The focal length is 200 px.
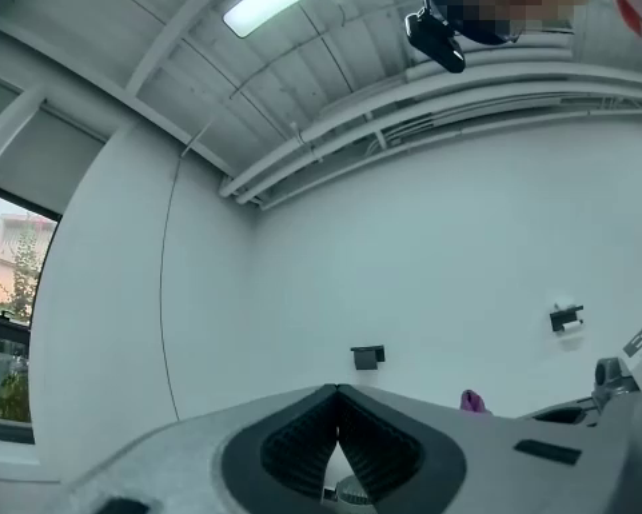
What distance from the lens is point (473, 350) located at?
2.723ft

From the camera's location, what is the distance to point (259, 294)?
69.40 inches

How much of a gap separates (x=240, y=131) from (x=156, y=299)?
1563mm

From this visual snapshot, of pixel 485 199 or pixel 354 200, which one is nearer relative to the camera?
pixel 485 199

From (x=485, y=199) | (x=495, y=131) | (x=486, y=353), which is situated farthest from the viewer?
(x=495, y=131)

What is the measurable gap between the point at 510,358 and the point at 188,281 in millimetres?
2121

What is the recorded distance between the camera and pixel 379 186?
1.54 m

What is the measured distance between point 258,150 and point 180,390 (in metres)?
2.14

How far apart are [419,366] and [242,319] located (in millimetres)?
1463

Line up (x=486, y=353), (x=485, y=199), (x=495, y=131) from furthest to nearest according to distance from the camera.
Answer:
(x=495, y=131)
(x=485, y=199)
(x=486, y=353)

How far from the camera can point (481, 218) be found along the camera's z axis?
1067mm

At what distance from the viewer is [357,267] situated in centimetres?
137.5

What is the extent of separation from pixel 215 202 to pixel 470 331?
2.23 metres

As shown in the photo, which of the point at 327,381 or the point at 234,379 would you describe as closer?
the point at 327,381

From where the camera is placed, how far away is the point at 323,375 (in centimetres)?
119.5

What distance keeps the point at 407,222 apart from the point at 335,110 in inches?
41.50

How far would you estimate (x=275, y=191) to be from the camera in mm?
2269

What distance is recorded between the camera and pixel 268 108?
154.4 cm

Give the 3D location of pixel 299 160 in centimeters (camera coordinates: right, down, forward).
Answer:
(-18.2, -80.5, 163.4)

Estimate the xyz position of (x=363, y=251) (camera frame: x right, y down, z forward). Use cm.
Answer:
(29.9, -4.1, 139.6)

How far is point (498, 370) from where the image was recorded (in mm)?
718

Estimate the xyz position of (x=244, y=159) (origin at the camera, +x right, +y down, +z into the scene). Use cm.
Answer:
(-78.2, -101.4, 196.6)

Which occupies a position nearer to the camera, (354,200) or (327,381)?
(327,381)
